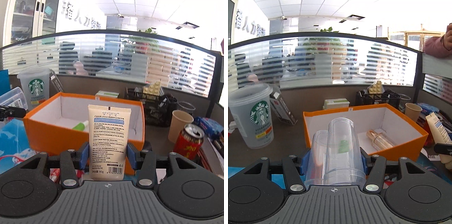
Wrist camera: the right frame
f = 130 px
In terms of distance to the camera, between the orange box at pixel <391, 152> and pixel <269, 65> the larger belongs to pixel <269, 65>.
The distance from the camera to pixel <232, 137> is thirty-six centimetres.
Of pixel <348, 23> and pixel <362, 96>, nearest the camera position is pixel <362, 96>.
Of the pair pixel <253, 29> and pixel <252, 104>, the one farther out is pixel <253, 29>.
